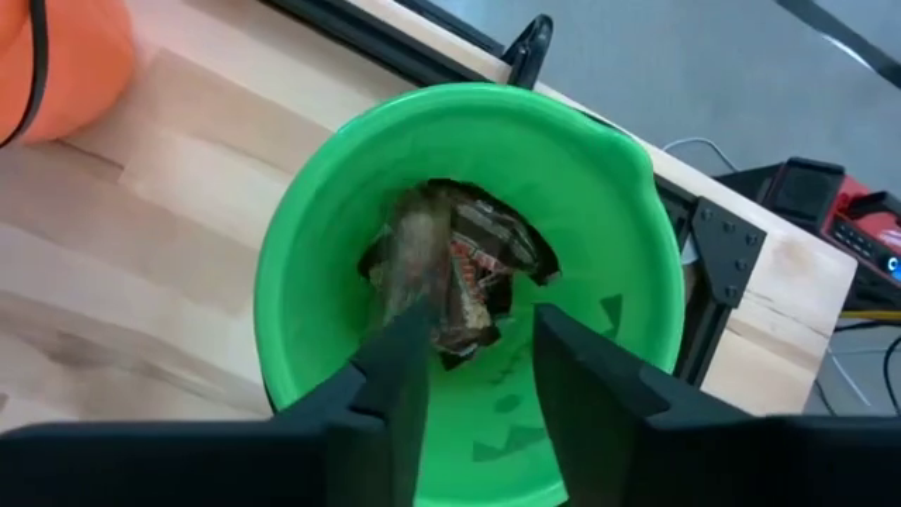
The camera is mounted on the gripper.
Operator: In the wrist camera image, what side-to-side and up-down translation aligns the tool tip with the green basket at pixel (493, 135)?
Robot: right: 0.009 metres, up: 0.033 metres
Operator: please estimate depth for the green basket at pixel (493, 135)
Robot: 0.197 metres
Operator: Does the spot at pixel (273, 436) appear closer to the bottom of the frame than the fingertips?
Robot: yes
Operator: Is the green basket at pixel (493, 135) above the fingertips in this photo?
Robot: yes
